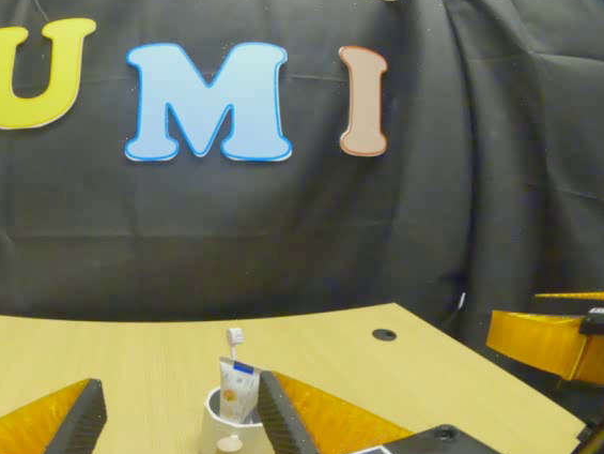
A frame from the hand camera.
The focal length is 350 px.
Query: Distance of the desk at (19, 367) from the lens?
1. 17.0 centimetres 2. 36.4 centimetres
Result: 2
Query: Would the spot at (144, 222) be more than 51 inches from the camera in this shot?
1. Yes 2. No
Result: 2
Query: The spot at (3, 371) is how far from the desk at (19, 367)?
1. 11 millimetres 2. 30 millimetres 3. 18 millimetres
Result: 2
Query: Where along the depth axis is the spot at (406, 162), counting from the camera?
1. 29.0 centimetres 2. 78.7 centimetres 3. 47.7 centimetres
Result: 2
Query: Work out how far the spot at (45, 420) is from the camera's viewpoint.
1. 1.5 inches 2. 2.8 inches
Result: 2
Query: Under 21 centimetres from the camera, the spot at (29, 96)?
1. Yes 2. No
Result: 2
